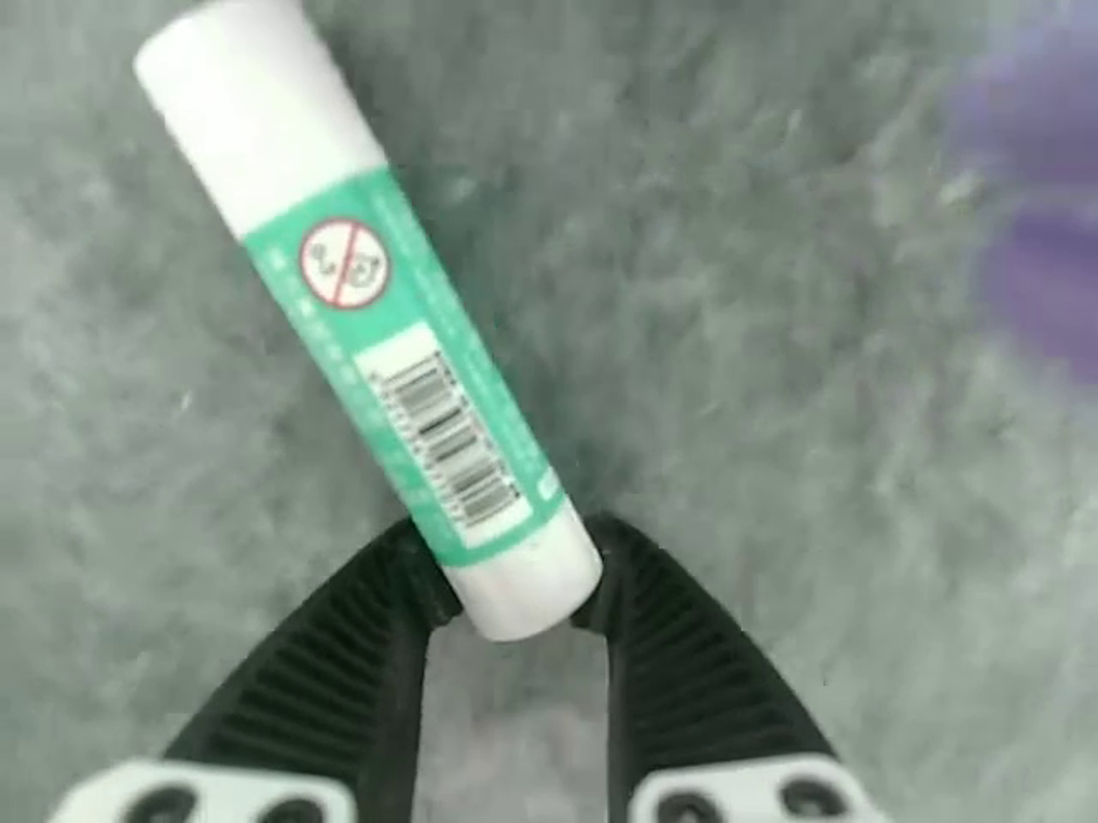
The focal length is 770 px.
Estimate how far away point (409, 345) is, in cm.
8.7
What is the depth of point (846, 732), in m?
0.14
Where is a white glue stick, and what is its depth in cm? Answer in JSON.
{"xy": [246, 86], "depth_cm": 7.7}
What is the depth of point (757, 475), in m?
0.12
